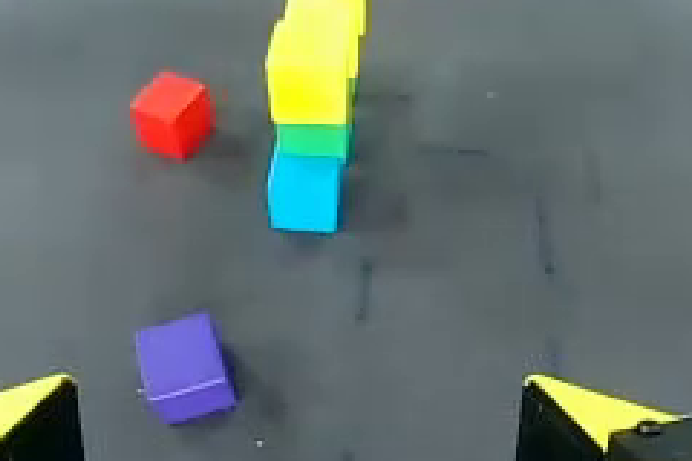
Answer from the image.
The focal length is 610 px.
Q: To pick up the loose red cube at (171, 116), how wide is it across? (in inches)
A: 1.7 in.
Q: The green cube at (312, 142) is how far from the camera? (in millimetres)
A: 262 mm.
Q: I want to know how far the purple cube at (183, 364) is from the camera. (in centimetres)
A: 20.9 cm.
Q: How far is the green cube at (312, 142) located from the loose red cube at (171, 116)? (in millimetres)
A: 81 mm.
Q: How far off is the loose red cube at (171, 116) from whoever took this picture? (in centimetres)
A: 29.8 cm.
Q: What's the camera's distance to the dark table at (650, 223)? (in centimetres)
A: 27.1 cm.
